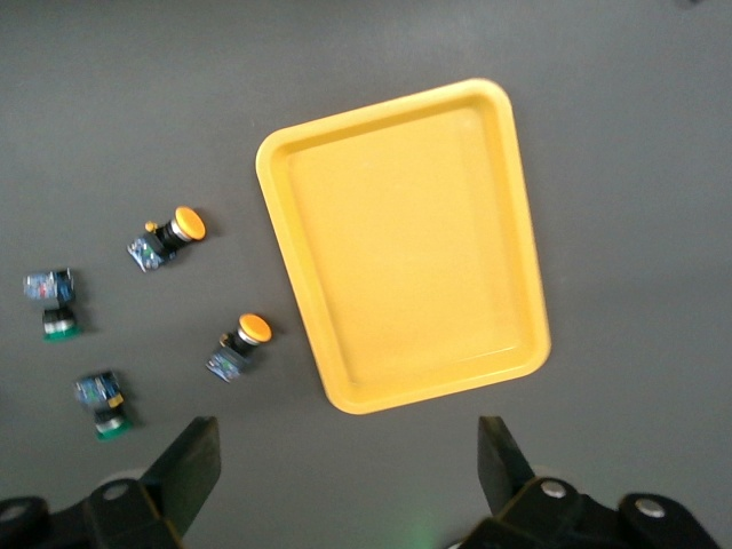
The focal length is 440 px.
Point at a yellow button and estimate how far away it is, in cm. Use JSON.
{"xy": [189, 222], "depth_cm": 47.4}
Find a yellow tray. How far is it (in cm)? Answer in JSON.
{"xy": [397, 205], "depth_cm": 49.2}
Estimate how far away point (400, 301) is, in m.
0.52
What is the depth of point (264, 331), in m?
0.51
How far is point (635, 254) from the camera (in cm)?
51.1
